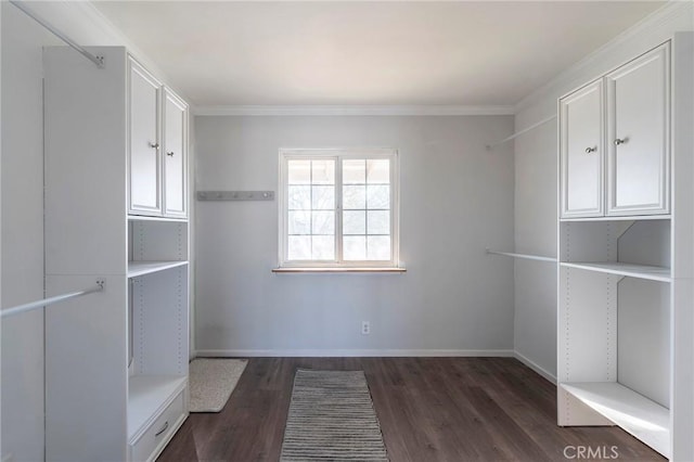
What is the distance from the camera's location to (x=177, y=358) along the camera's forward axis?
217cm

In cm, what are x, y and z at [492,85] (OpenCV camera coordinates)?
(125, -125, 277)

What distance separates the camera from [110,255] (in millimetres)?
1509

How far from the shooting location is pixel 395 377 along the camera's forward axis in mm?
2781

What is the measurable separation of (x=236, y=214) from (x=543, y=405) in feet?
10.00

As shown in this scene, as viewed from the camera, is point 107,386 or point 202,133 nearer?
point 107,386

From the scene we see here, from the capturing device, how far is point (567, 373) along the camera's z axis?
6.86 feet

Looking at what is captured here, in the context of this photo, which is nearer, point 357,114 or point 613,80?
point 613,80

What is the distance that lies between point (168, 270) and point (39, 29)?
1.37 metres

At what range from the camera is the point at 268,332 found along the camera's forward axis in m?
3.23

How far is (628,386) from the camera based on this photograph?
6.68ft

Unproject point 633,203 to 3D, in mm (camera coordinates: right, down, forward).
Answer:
(1432, -138, 1617)

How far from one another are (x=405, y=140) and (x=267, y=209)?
1550mm

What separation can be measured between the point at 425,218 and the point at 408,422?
1.83 metres

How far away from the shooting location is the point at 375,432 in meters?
2.02

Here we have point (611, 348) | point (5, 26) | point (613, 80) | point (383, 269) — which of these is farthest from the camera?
point (383, 269)

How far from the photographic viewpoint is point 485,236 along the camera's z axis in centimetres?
329

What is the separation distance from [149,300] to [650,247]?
3127 mm

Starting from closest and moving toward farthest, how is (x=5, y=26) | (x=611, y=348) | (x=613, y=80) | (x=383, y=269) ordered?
(x=5, y=26) → (x=613, y=80) → (x=611, y=348) → (x=383, y=269)

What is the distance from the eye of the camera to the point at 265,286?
10.6 ft

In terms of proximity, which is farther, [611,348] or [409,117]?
[409,117]

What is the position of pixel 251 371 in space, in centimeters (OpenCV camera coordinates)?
(-85, 125, 288)

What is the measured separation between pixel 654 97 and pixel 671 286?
0.88 m
